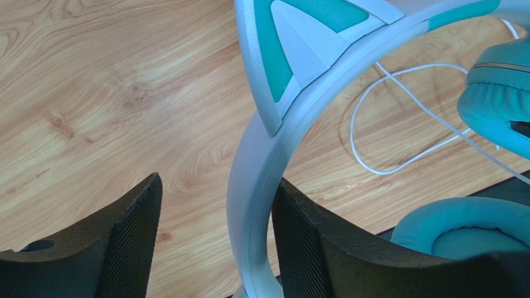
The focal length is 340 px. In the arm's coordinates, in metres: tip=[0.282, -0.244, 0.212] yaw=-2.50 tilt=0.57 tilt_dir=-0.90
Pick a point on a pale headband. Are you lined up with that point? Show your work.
Pale headband: pixel (255, 205)
Going straight down, the gripper lands at: (222, 95)
Error right in the image ≈ 0.015 m
Error up in the image ≈ 0.006 m, ignoring height (the point only appears below the landing spot because of the viewpoint)
Image right, in the arm's axes = (cos(yaw), sin(yaw)) = (cos(-2.50), sin(-2.50)) = (-0.801, -0.598)
Image up, in the arm's axes = (-sin(yaw), cos(yaw)) = (0.598, -0.801)
Move = error right · image right + error up · image up = 0.015 · (-0.801, -0.598) + 0.006 · (0.598, -0.801) = (-0.008, -0.014) m
Goal = tip + move = (0.282, -0.244) + (-0.008, -0.014) = (0.274, -0.258) m
Distance to move = √((-0.008)² + (-0.014)²) = 0.016 m
Lined up (within 0.02 m)? 0.016 < 0.02, so yes
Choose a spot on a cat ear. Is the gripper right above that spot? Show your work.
Cat ear: pixel (287, 33)
Going straight down, the gripper lands at: (222, 95)
Error right in the image ≈ 0.022 m
Error up in the image ≈ 0.062 m
Image right, in the arm's axes = (cos(yaw), sin(yaw)) = (cos(-2.50), sin(-2.50)) = (-0.801, -0.598)
Image up, in the arm's axes = (-sin(yaw), cos(yaw)) = (0.598, -0.801)
Move = error right · image right + error up · image up = 0.022 · (-0.801, -0.598) + 0.062 · (0.598, -0.801) = (0.019, -0.063) m
Goal = tip + move = (0.282, -0.244) + (0.019, -0.063) = (0.301, -0.307) m
Distance to move = √(0.019² + (-0.063)²) = 0.066 m
Lined up (within 0.02 m)? 0.066 ≥ 0.02, so no
